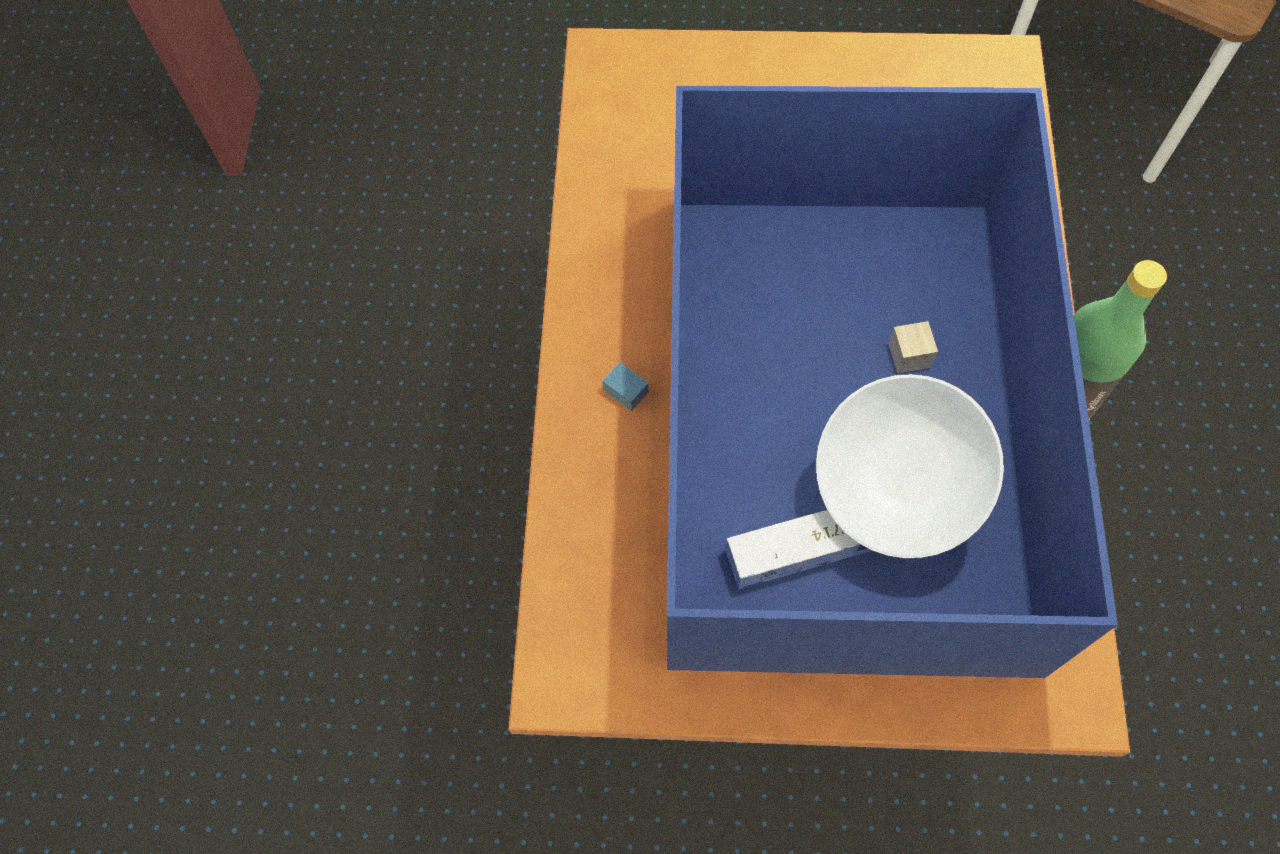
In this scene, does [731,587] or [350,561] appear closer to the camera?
[731,587]

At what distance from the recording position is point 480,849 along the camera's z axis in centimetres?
203.7

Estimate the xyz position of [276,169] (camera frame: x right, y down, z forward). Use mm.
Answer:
(-815, -577, 2636)

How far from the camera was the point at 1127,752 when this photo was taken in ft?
3.98

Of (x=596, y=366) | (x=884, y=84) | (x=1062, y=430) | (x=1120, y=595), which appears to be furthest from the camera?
(x=1120, y=595)

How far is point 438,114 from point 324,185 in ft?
1.01

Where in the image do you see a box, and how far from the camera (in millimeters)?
[789,548], 1263 millimeters

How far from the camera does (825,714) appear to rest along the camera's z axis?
48.55 inches

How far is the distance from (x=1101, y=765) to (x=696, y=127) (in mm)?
1400

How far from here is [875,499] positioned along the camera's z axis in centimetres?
128.0

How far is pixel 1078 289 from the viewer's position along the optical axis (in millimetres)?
2465

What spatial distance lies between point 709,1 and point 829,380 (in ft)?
5.63

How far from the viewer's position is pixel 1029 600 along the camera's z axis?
1275 millimetres

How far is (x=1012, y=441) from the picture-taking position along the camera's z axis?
4.435ft

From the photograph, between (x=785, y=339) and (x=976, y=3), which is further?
(x=976, y=3)

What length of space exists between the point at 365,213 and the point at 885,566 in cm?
167.6

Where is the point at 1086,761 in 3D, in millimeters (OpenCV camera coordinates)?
(788, 590, 2075)

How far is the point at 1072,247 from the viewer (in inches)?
98.71
